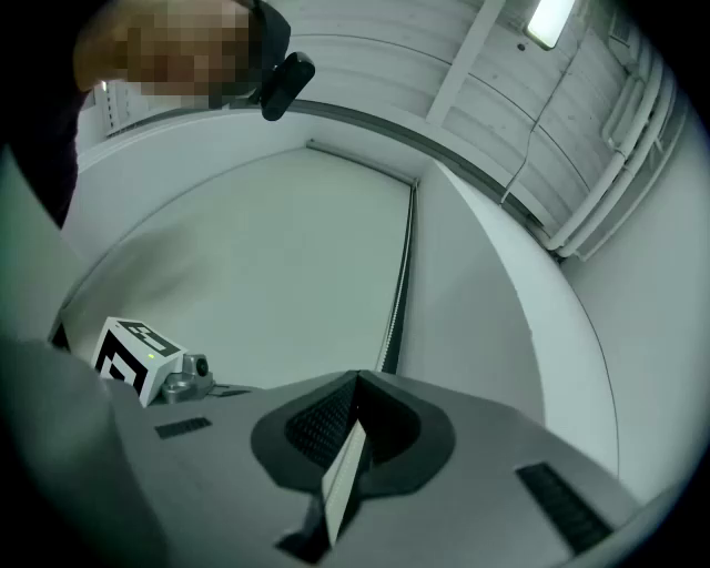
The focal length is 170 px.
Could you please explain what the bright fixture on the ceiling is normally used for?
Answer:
It is normally used to light up the room.
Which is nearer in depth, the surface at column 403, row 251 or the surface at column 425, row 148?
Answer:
the surface at column 403, row 251
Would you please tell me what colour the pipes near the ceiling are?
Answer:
The pipes near the ceiling are white.
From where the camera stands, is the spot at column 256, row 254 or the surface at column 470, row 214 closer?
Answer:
the surface at column 470, row 214
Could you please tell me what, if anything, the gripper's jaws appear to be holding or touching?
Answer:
A thin, pale strip
